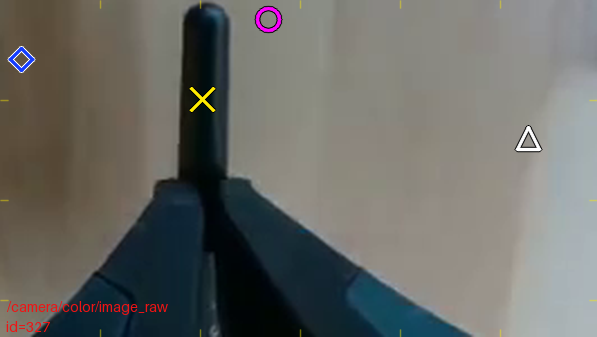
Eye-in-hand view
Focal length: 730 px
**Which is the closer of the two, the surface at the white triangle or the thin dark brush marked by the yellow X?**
the thin dark brush marked by the yellow X

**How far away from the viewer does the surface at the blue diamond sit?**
10.5 cm

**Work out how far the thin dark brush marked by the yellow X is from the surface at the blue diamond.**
2.9 cm

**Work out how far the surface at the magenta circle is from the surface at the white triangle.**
5.6 cm

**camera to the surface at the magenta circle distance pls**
11.8 cm

